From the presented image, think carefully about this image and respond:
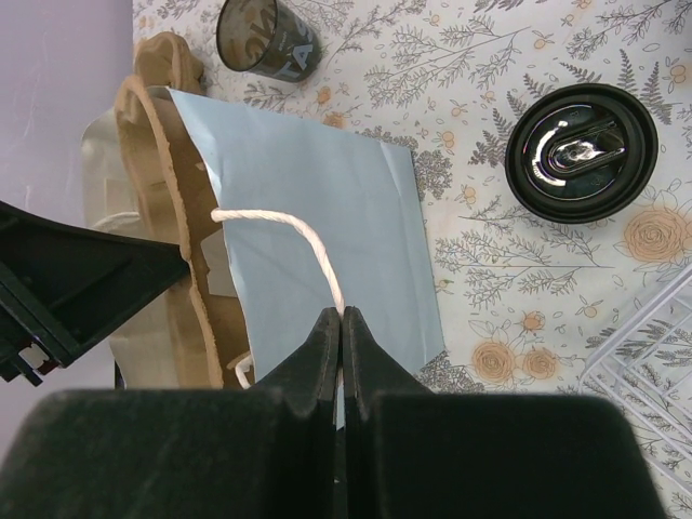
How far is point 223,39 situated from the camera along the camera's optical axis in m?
0.458

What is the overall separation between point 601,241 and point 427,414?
1.251ft

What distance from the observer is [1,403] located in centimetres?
63.2

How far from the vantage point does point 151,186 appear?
0.274 meters

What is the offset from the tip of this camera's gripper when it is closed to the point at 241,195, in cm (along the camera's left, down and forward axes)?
(4.9, -5.3, 5.6)

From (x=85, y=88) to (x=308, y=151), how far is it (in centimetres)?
62.4

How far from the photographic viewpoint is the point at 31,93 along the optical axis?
628 millimetres

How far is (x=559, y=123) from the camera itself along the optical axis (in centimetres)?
27.0

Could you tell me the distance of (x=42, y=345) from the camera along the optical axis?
0.172 m

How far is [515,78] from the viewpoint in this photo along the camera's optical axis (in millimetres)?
381

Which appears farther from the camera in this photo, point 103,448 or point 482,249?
point 482,249

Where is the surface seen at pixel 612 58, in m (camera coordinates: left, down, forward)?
(-0.216, -0.166, 0.340)

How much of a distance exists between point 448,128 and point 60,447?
0.431m

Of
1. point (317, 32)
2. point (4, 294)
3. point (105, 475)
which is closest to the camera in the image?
point (105, 475)

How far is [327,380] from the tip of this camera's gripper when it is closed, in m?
0.064

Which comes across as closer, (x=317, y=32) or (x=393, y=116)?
(x=393, y=116)

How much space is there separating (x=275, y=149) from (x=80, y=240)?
0.355ft

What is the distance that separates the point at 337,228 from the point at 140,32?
63.4 cm

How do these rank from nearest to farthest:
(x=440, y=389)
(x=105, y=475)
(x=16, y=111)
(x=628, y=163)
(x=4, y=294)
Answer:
(x=105, y=475) < (x=4, y=294) < (x=628, y=163) < (x=440, y=389) < (x=16, y=111)

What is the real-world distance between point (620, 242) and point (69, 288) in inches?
15.08

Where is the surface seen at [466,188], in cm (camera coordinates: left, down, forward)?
(-11.6, -7.3, 41.1)

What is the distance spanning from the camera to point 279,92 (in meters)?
0.534

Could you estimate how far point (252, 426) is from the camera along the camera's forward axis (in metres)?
0.033

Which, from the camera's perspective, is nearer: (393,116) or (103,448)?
(103,448)

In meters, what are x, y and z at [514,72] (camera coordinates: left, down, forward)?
(-0.152, -0.173, 0.381)

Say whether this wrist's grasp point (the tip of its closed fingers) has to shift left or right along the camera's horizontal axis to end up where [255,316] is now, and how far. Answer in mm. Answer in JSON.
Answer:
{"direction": "left", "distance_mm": 41}

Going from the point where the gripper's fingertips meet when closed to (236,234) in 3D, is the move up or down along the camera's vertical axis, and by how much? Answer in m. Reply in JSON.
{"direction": "up", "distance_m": 0.033}
